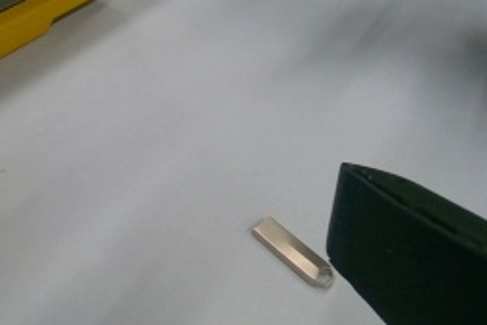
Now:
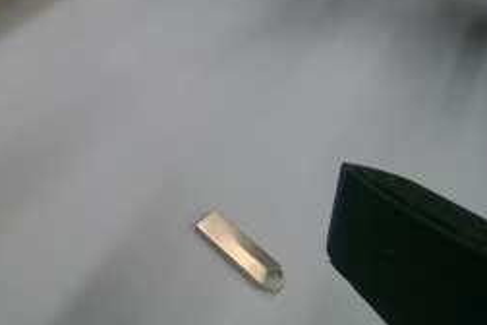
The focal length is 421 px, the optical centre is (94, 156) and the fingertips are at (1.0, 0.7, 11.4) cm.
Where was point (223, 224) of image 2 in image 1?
[277, 229]
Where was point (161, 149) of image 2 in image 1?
[216, 163]
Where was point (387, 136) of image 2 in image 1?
[423, 158]
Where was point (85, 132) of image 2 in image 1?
[147, 145]
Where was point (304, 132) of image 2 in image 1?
[345, 152]
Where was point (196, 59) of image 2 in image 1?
[242, 84]
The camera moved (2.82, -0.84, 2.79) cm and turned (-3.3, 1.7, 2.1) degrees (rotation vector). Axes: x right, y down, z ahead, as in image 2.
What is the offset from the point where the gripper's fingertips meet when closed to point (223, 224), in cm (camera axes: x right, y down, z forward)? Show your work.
In image 1: (277, 229)
Lens distortion: small
With the camera's turn undone = (277, 229) rotated by (3.3, -1.7, -2.1) degrees = (263, 197)
Shift in x = 263 - 223 = 40 px
Pixels from centre = 263 - 94 = 169 px
Depth = (focal length * move right - pixels from centre * move ahead) / shift = (421 * 2.82 - 169 * 2.79) / 40 = (1187.22 - 471.51) / 40 = 715.71 / 40 = 17.9 cm
Right of the camera = (x - centre x) * depth / focal length = (223 - 94) * 17.9 / 421 = 5.5 cm
Down from the camera = (y - centre y) * depth / focal length = (224 - 156) * 17.9 / 421 = 2.9 cm
Offset = (right, down, depth) - fingertips = (5.5, 2.9, 17.9) - (1.0, 0.7, 11.4) = (4.5, 2.2, 6.5) cm
Between the fingers? no
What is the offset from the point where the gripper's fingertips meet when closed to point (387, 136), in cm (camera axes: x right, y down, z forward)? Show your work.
In image 1: (423, 158)
Lens distortion: small
With the camera's turn undone = (423, 158) rotated by (3.3, -1.7, -2.1) degrees = (403, 122)
Shift in x = 403 - 387 = 16 px
Pixels from centre = 403 - 94 = 309 px
Depth = (focal length * move right - pixels from centre * move ahead) / shift = (421 * 2.82 - 309 * 2.79) / 16 = (1187.22 - 862.11) / 16 = 325.11 / 16 = 20.3 cm
Right of the camera ~ 14.4 cm
Down from the camera ~ -1.0 cm
Offset = (right, down, depth) - fingertips = (14.4, -1.0, 20.3) - (1.0, 0.7, 11.4) = (13.4, -1.7, 8.9) cm
Between the fingers? no
